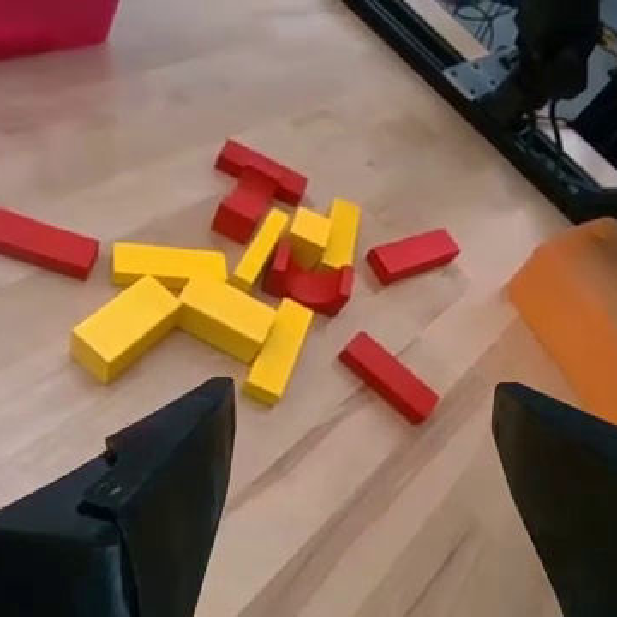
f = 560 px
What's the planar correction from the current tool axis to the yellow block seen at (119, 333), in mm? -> To center the yellow block seen at (119, 333) on the tool axis, the gripper moves 122 mm to the left and 65 mm down.
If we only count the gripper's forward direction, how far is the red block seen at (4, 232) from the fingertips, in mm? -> The red block seen at (4, 232) is 239 mm ahead.
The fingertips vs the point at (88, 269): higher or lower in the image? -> The fingertips are lower in the image.
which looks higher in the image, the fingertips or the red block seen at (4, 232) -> The red block seen at (4, 232) is higher in the image.
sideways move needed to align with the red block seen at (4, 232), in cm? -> Something like 20.0 cm to the left.
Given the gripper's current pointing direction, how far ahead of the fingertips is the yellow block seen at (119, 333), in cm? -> Approx. 20.0 cm.
